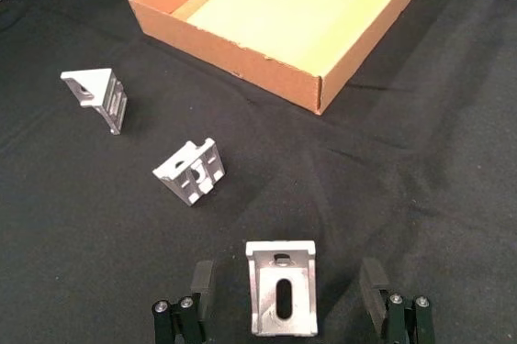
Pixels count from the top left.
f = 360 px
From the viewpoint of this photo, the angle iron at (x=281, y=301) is 19.6 centimeters away.
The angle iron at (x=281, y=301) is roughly 3.4 centimeters across.
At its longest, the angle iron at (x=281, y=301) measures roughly 5.1 centimeters.
